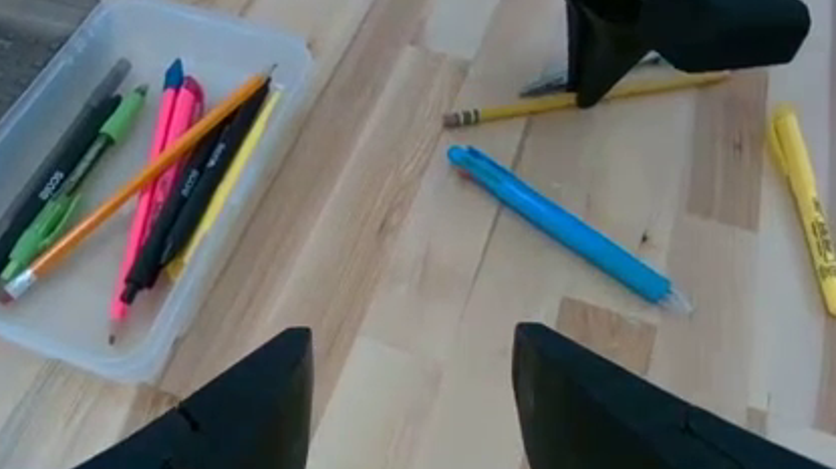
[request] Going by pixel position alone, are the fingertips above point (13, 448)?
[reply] Yes.
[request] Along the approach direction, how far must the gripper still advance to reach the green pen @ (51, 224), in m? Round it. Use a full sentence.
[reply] The along-axis distance from the fingertips to the green pen @ (51, 224) works out to 0.22 metres.
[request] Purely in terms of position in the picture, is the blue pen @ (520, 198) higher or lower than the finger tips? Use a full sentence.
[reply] In the picture, the blue pen @ (520, 198) appears higher than the finger tips.
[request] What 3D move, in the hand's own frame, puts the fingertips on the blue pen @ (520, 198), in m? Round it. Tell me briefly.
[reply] Shift 0.08 metres right, 0.04 metres down and 0.24 metres forward.
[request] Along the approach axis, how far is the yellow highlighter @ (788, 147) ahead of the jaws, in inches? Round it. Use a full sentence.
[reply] For the fingertips to be even with the yellow highlighter @ (788, 147), the arm must advance 11 inches.
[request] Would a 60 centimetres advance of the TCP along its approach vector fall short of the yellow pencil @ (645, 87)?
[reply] no
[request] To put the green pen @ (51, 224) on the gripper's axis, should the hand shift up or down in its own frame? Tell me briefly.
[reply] It's down in the gripper's frame.
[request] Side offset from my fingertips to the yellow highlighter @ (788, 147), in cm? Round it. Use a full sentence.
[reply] Lining my fingers up with the yellow highlighter @ (788, 147) takes a sideways move of 23 centimetres right.
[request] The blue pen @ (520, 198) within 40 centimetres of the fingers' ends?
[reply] yes
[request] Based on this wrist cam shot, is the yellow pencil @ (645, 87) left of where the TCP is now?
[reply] no
